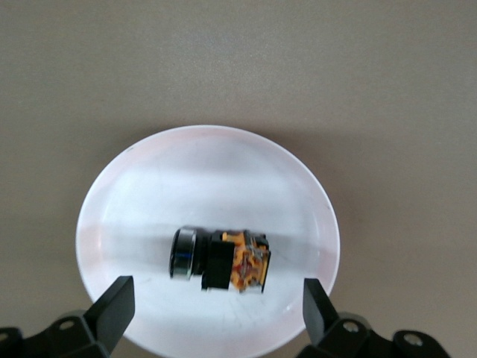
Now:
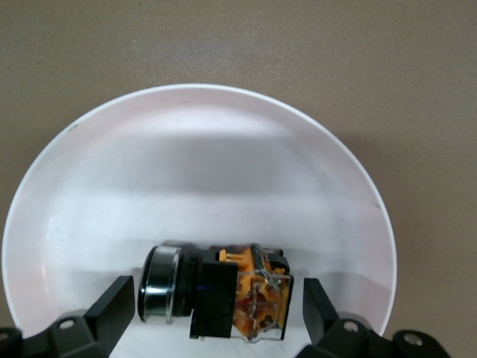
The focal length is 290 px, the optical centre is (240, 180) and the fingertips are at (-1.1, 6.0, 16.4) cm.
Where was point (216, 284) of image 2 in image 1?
[220, 255]
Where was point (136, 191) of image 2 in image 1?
[166, 190]
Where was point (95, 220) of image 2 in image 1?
[136, 209]
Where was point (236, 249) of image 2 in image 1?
[234, 232]
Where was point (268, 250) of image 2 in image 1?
[255, 235]
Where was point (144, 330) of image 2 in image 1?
[171, 283]
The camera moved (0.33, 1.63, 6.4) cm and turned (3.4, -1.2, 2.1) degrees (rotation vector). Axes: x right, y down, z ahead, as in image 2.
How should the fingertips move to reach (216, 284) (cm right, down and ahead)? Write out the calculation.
Same point in image 1: (220, 255)
Lens distortion: small
Without the rotation = (220, 255) rotated by (-3.4, 1.2, -2.1) degrees = (229, 274)
Disparity in x = 229 - 216 = 13 px
Pixels from centre = 229 - 240 = -11 px
Depth = (focal length * move right - pixels from centre * move ahead) / disparity = (290 * 0.33 - (-11) * 6.4) / 13 = (95.7 - (-70.4)) / 13 = 166.1 / 13 = 12.8 cm
Right of the camera = (x - centre x) * depth / focal length = (216 - 240) * 12.8 / 290 = -1.1 cm
Down from the camera = (y - centre y) * depth / focal length = (284 - 180) * 12.8 / 290 = 4.6 cm
From the fingertips = (right, down, depth) - fingertips = (-1.1, 4.6, 12.8) - (-1.1, 6.0, 16.4) = (0.0, -1.4, -3.6) cm
If I closed now, would that point be between the fingertips? maybe
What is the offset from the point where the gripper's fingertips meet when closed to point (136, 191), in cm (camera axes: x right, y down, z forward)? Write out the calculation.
Same point in image 1: (166, 190)
Lens distortion: small
Without the rotation = (166, 190) rotated by (-3.4, 1.2, -2.1) degrees = (173, 210)
Disparity in x = 173 - 136 = 37 px
Pixels from centre = 173 - 240 = -67 px
Depth = (focal length * move right - pixels from centre * move ahead) / disparity = (290 * 0.33 - (-67) * 6.4) / 37 = (95.7 - (-428.8)) / 37 = 524.5 / 37 = 14.2 cm
Right of the camera = (x - centre x) * depth / focal length = (136 - 240) * 14.2 / 290 = -5.1 cm
Down from the camera = (y - centre y) * depth / focal length = (191 - 180) * 14.2 / 290 = 0.5 cm
From the fingertips = (right, down, depth) - fingertips = (-5.1, 0.5, 14.2) - (-1.1, 6.0, 16.4) = (-4.0, -5.5, -2.2) cm
If I closed now, would that point be between the fingertips? no
